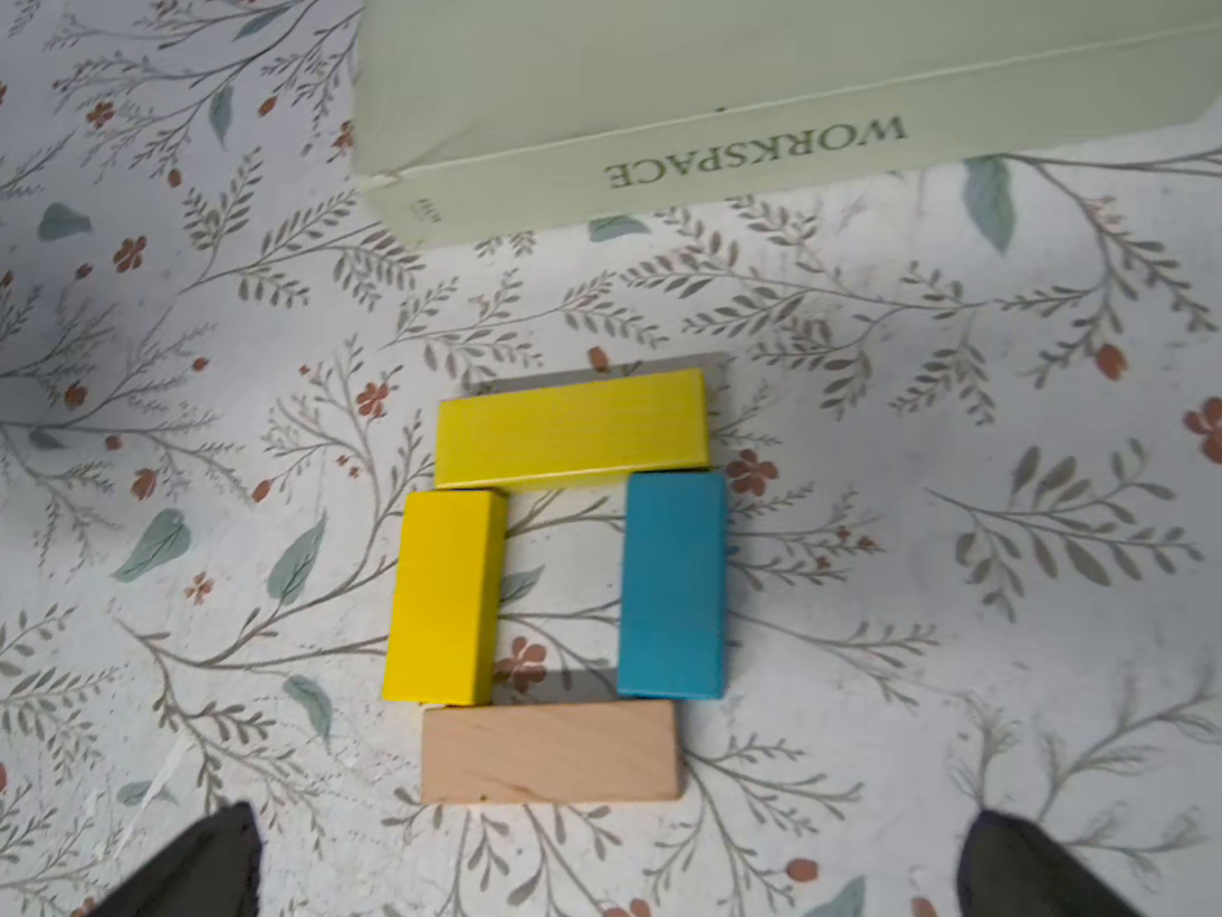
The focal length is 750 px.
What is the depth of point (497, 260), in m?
0.281
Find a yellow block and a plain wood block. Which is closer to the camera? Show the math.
Yellow block: at (597, 430), depth ≈ 23.8 cm
Plain wood block: at (522, 752), depth ≈ 21.4 cm
Comparison: 21.4 < 23.8
Answer: plain wood block
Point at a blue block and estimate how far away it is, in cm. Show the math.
Location: (670, 662)
Edge pixels: (622, 584), (725, 585)
Size in pixels = √((725 - 622)² + (585 - 584)²) = 103 px
Physical size ≈ 3.0 cm
Depth = focal length × physical size / size in pixels = 750 × 3.0 / 103 = 21.8 cm
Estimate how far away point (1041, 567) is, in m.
0.209
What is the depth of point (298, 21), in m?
0.343
